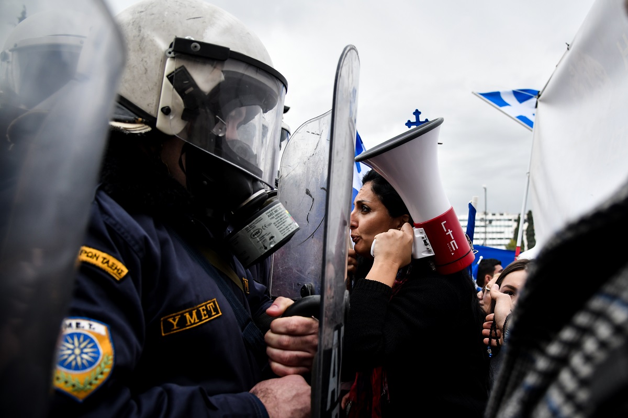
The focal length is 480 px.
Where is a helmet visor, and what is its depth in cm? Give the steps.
Position in the image: (226, 112)
Opposite edges: (167, 64), (277, 153)
Size in pixels = sqrt((277 - 167)^2 + (153 - 64)^2) = 141 px
Real size: about 26.4 cm
Distance from the camera = focal length * real size / size in pixels = 480 * 26.4 / 141 = 89.9 cm
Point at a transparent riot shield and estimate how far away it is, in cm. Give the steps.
Position in the image: (302, 210)
Opposite edges: (295, 298), (314, 118)
Size in pixels = sqrt((314 - 295)^2 + (298 - 118)^2) = 181 px
Real size: about 40.7 cm
Distance from the camera = focal length * real size / size in pixels = 480 * 40.7 / 181 = 107.9 cm
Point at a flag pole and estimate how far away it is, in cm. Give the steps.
Position in the image: (523, 210)
Opposite edges: (515, 258), (533, 140)
Size in pixels = sqrt((533 - 515)^2 + (258 - 140)^2) = 119 px
Real size: about 71.8 cm
Distance from the camera = focal length * real size / size in pixels = 480 * 71.8 / 119 = 289.6 cm
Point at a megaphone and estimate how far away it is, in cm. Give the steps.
Position in the image: (423, 195)
Opposite edges: (398, 135), (456, 270)
Size in pixels = sqrt((456 - 398)^2 + (270 - 135)^2) = 147 px
Real size: about 35.0 cm
Distance from the camera = focal length * real size / size in pixels = 480 * 35.0 / 147 = 114.3 cm
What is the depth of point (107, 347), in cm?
61.3
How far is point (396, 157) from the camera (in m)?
1.124
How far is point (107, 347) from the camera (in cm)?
61.3
